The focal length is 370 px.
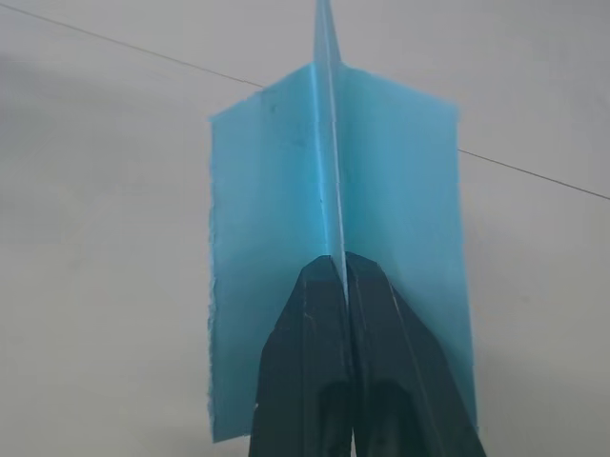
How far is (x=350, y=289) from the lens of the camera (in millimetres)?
74

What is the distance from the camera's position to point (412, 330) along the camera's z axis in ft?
0.218

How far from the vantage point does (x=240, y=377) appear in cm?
9.3

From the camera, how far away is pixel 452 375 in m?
0.061

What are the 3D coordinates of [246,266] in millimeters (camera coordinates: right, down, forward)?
(-17, 11, 105)

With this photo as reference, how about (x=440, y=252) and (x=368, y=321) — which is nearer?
(x=368, y=321)

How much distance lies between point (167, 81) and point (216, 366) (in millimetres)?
224

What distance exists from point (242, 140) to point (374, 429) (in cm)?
8.6

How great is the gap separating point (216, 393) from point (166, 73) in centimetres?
23.6

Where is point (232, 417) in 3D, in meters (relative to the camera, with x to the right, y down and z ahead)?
(-0.018, 0.047, 0.091)

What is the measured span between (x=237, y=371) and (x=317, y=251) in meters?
0.037

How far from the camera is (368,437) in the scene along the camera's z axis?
0.062 m

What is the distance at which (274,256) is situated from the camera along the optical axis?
0.103 meters

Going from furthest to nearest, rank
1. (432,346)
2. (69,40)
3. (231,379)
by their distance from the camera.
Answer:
(69,40) > (231,379) > (432,346)

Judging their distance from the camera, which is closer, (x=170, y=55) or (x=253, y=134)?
(x=253, y=134)

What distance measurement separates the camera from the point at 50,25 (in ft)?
0.883

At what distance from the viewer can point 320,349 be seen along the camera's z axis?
62 millimetres

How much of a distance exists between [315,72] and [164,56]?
200 mm

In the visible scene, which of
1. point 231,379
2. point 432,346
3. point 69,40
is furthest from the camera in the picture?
point 69,40

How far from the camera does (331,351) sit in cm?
6.2

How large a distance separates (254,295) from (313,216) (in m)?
0.027

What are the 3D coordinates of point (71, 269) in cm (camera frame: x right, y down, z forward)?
(-11.7, 2.2, 18.5)
